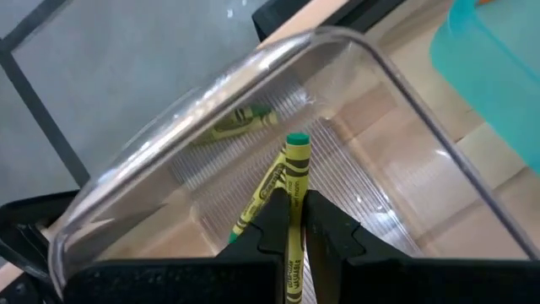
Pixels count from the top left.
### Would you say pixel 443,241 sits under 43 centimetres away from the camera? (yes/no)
yes

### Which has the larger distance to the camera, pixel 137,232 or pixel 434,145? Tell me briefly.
Pixel 137,232 lies farther out.

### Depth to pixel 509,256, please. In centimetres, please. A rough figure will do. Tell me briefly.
Close to 18 centimetres.

